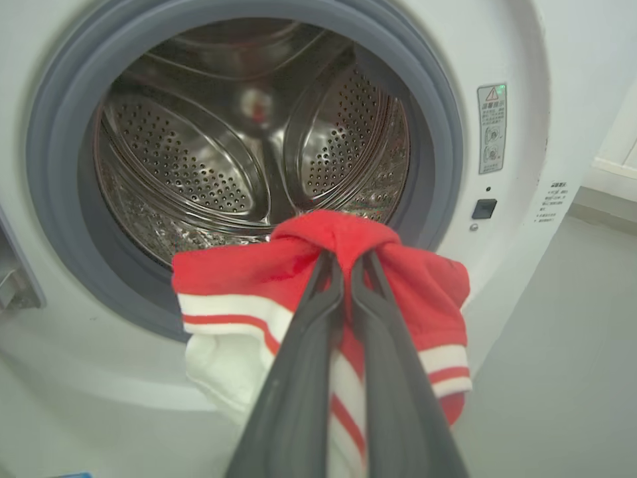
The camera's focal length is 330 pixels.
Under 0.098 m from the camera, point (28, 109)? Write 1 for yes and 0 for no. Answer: 0
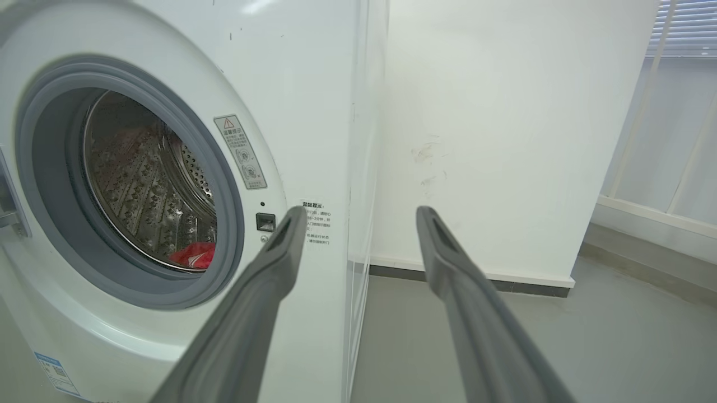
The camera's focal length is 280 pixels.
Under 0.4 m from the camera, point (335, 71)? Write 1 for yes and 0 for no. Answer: 1
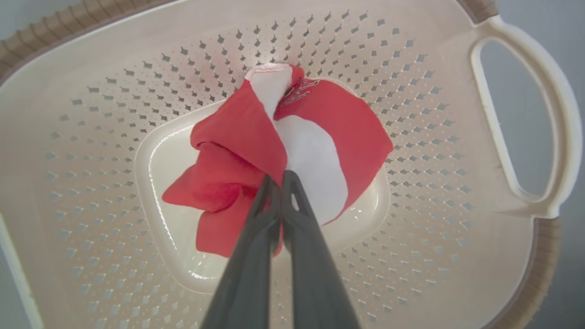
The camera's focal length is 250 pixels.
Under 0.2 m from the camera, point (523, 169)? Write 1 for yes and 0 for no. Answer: 0
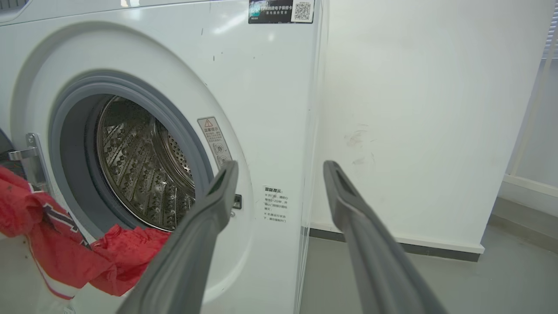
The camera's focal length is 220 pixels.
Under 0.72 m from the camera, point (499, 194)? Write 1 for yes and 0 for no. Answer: 0
